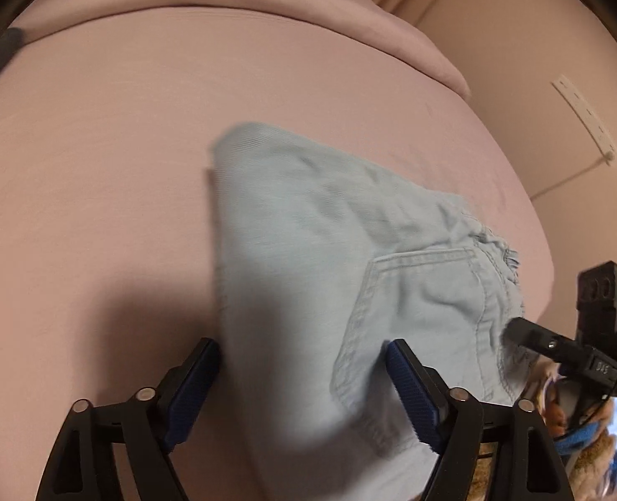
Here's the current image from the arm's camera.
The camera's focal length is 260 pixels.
Along the camera's viewing axis, the point at (282, 174) is 13.6 cm out.
In the comparison between the point at (526, 289) and the point at (507, 223), the closer to the camera is the point at (526, 289).
When the point at (374, 427) and the point at (186, 242) are compared by distance to the camera, the closer is the point at (374, 427).
Relative to the camera, the point at (99, 307) sits at a depth of 9.2 cm.
From where the picture was taken, the point at (170, 344) is about 10.2 cm away.
The Euclidean distance from the point at (99, 307) to the point at (374, 427) measures 14.5 cm.
